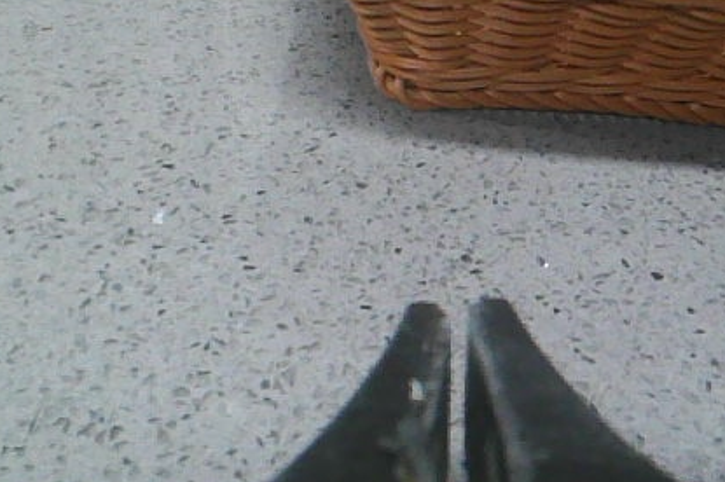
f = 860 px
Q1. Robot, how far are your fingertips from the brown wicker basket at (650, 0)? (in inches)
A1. 4.6 inches.

